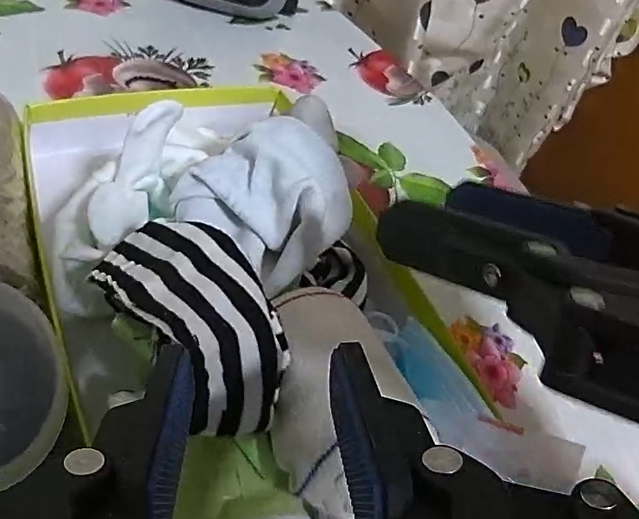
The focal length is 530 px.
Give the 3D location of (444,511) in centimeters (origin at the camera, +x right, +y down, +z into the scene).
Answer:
(2.0, 3.9, 7.4)

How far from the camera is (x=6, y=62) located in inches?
11.43

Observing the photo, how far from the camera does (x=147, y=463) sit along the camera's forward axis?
7.9 centimetres

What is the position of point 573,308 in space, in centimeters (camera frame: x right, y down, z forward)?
(4.7, 0.9, 8.9)

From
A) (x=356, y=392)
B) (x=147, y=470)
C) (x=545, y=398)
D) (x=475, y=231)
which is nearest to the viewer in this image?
(x=147, y=470)

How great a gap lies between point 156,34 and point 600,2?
690 millimetres

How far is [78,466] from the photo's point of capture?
0.07 metres

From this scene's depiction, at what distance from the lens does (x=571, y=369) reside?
90 mm

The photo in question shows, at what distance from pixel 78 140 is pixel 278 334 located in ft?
0.55

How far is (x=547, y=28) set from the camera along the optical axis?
0.78 m

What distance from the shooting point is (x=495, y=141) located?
976 millimetres

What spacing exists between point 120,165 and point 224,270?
2.59 inches

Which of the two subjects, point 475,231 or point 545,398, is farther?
point 545,398

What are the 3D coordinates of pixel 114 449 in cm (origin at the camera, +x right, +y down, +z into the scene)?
(-3.4, 3.3, 8.2)

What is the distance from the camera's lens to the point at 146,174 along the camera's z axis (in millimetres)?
192

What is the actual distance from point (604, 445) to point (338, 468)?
20.5 centimetres

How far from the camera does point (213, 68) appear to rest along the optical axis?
356mm

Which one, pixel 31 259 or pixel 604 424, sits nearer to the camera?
pixel 31 259

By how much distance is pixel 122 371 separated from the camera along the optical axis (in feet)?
0.58

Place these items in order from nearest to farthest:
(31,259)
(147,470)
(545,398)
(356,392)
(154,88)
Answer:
(147,470), (356,392), (31,259), (545,398), (154,88)

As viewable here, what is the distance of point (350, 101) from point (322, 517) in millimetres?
300

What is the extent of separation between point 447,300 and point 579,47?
67.9 cm

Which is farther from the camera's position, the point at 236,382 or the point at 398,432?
the point at 236,382
